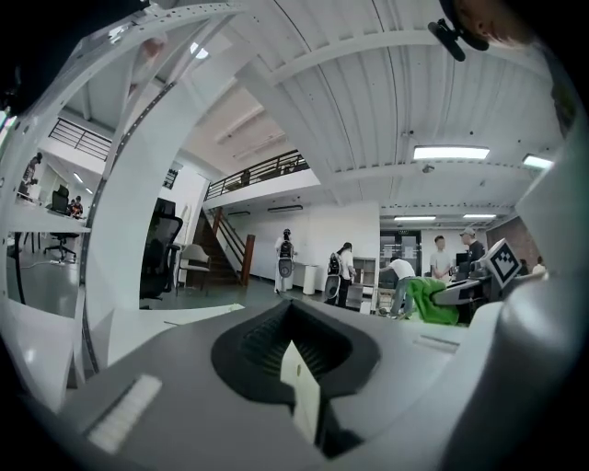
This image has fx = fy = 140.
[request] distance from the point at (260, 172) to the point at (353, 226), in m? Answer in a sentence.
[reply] I get 3.16 m.
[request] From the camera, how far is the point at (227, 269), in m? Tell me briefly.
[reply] Maybe 3.27 m.
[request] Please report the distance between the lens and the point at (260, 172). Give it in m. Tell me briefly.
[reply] Approximately 4.07 m.
